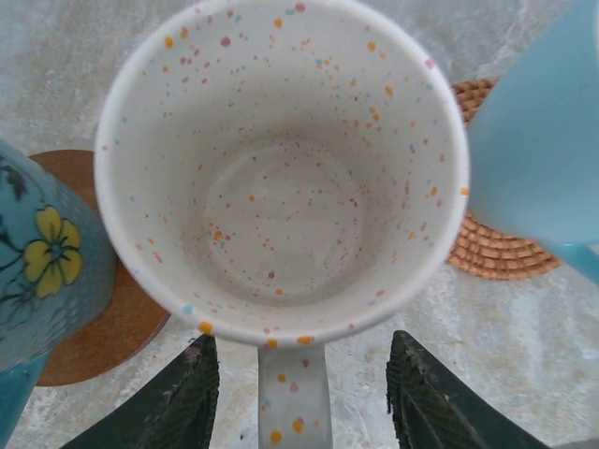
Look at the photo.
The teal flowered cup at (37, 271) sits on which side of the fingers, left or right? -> left
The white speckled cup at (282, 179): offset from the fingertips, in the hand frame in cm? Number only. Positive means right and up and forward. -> (-0.9, +1.6, +8.7)
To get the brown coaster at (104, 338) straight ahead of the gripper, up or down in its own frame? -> down
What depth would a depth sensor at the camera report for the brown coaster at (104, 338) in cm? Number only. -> 16.4
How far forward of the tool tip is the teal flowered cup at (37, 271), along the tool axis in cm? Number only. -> 0.6
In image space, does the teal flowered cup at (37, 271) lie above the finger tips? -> yes
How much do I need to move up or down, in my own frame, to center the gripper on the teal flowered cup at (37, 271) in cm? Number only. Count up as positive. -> +2.1
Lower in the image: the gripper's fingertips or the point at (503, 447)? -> the point at (503, 447)
